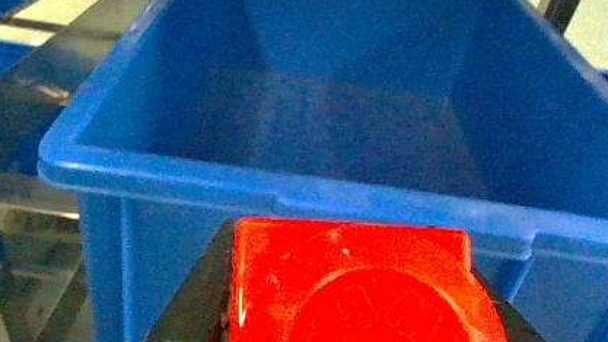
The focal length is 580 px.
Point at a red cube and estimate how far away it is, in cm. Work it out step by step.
Location: (360, 339)
Opposite edges: (228, 332), (505, 332)
Span in the image = 505 - 228 = 277 px
Physical span ≈ 3.1 cm
Depth = focal length * physical span / span in the image = 580 * 3.1 / 277 = 6.5 cm
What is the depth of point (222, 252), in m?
0.078
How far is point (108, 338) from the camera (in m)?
0.350
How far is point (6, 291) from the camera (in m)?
0.633
